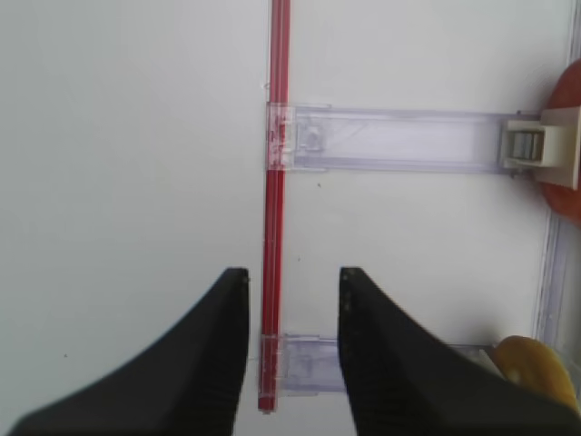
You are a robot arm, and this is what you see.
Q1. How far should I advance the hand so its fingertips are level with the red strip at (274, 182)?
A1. 14.4 cm

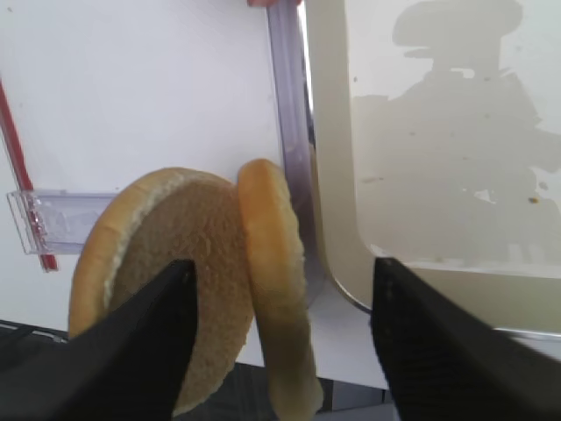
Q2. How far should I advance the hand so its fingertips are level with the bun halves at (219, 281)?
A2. 4.4 cm

